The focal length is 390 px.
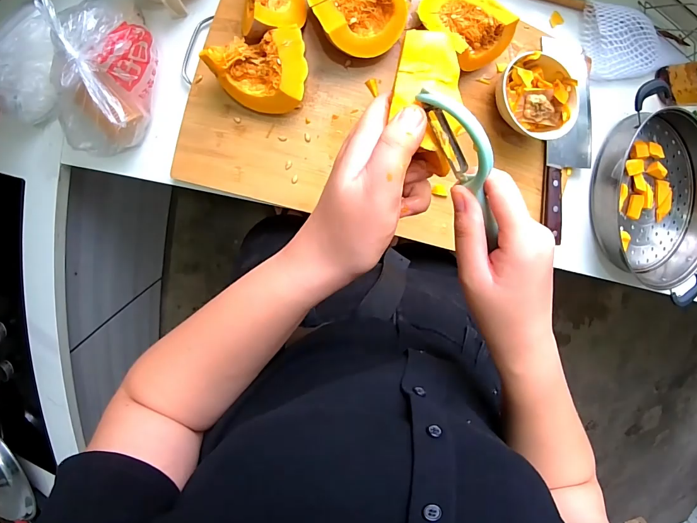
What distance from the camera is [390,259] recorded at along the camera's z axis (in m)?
0.449

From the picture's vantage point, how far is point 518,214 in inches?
8.42

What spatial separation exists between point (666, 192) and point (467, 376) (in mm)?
569

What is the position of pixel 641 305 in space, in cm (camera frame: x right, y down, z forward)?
(128.5, 21.3, 134.7)

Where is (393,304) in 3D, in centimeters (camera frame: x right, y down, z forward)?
(4.4, 4.2, 37.5)

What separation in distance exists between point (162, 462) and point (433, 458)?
6.80 inches

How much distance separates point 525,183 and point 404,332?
32.8 cm

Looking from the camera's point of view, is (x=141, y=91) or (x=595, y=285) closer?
(x=141, y=91)

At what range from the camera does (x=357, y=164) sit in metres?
0.205

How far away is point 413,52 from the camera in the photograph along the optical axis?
7.85 inches

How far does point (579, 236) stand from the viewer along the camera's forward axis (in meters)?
0.571

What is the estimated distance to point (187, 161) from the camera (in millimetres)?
477

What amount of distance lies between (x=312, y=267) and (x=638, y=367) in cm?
194.5

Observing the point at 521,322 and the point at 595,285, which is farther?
the point at 595,285

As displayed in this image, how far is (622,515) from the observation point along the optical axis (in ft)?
5.651

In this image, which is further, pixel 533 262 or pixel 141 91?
pixel 141 91

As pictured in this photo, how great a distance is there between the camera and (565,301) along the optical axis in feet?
4.439

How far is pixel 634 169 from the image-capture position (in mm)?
517

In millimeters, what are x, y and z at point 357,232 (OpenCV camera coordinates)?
(5, -15, 205)

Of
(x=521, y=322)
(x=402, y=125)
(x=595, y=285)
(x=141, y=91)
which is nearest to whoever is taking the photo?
(x=402, y=125)

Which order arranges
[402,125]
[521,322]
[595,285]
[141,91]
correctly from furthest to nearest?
[595,285] → [141,91] → [521,322] → [402,125]

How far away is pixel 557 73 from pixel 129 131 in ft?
1.904

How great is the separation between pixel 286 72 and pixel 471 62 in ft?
0.745
